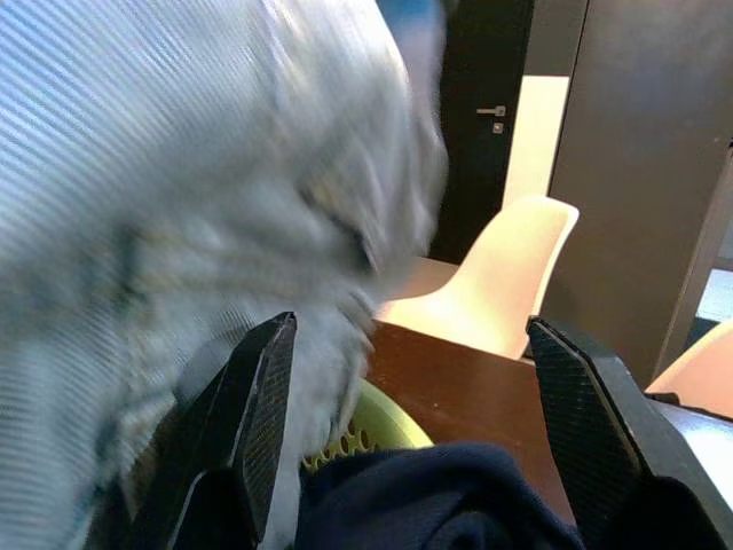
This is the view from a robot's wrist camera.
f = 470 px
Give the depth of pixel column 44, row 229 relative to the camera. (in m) 0.063m
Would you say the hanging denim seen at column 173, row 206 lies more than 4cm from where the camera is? yep
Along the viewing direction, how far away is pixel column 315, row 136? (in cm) 11.2cm
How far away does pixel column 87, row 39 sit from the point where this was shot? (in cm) 6.3cm
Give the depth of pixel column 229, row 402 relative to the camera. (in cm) 7.7cm
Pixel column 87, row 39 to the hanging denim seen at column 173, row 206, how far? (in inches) 1.1in
